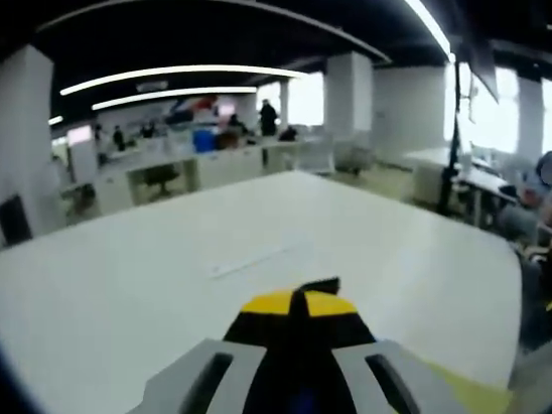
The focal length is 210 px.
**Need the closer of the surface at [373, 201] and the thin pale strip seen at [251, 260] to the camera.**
The thin pale strip seen at [251, 260]

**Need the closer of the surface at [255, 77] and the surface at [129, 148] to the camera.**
The surface at [129, 148]

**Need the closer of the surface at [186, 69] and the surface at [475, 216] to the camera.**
The surface at [475, 216]

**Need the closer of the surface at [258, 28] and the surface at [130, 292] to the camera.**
The surface at [130, 292]

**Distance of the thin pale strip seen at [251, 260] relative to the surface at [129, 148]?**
Approx. 17.5 ft

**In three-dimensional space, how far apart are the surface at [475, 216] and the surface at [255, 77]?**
Approx. 20.1 ft

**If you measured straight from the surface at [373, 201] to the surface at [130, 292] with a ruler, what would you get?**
Approx. 2.7 ft

